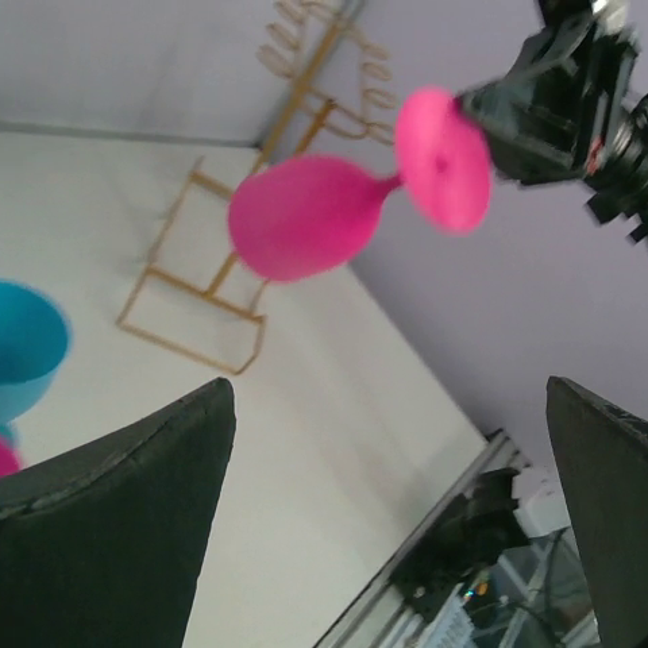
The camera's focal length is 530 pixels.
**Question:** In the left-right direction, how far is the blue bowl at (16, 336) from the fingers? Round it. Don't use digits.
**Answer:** Left eleven inches

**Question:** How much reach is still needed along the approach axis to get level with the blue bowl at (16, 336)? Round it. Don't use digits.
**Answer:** Six inches

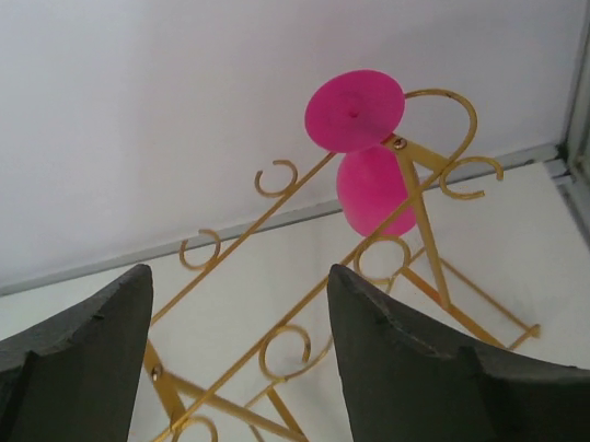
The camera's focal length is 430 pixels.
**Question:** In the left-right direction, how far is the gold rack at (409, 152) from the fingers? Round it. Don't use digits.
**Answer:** Right four inches

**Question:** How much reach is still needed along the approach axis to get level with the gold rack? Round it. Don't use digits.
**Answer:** Five inches

